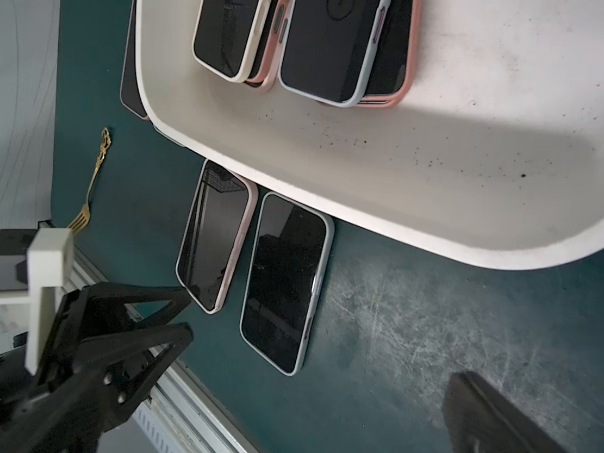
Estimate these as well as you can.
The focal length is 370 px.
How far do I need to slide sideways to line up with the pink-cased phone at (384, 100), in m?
0.078 metres right
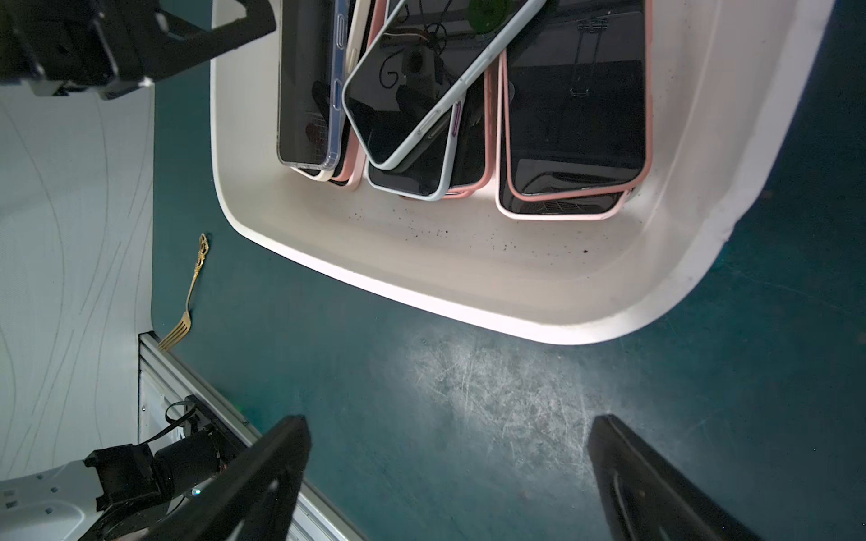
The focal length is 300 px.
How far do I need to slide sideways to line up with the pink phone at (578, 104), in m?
0.074 metres right
